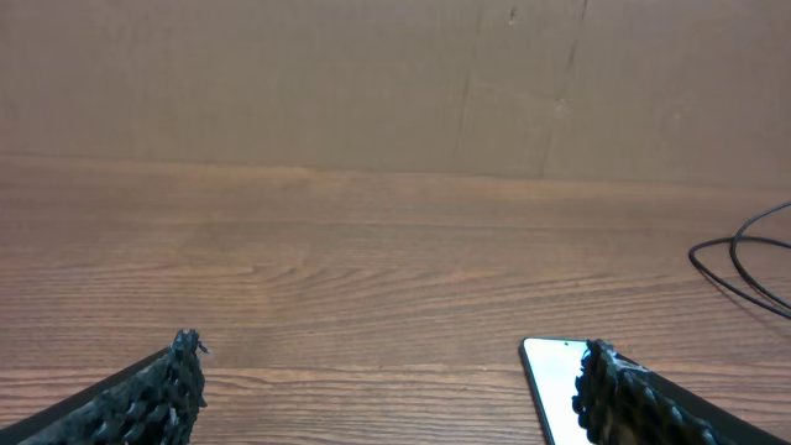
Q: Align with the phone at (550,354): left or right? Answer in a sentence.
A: To bring the tool in line with the phone at (550,354), nudge it right.
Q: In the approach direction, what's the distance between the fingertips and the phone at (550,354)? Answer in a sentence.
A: The phone at (550,354) lies ahead of the gripper tips, along the gripper axis, by 16.8 cm.
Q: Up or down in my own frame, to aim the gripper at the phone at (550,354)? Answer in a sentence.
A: To aim directly at the phone at (550,354), the end effector must shift, in its own frame, down.
